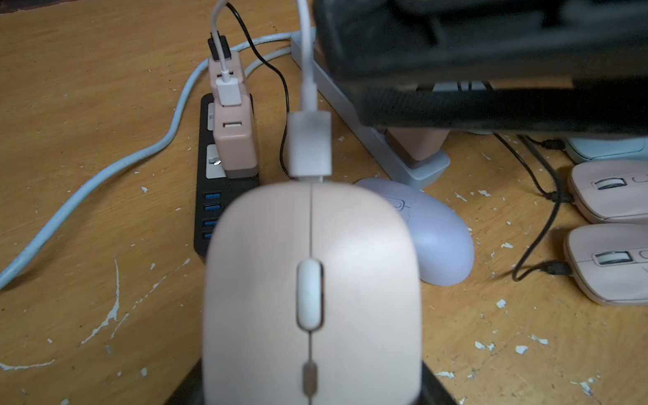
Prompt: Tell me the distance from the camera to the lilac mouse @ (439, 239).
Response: 200 mm.

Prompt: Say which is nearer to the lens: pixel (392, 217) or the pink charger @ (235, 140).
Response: Pixel (392, 217).

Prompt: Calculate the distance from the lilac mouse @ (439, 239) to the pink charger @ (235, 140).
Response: 152 mm.

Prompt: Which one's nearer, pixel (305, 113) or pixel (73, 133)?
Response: Pixel (305, 113).

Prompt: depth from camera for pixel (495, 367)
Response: 199 mm.

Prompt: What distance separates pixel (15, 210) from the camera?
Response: 213 mm.

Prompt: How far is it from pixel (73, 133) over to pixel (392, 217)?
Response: 328 mm.

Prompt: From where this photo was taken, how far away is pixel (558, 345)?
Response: 211 mm.

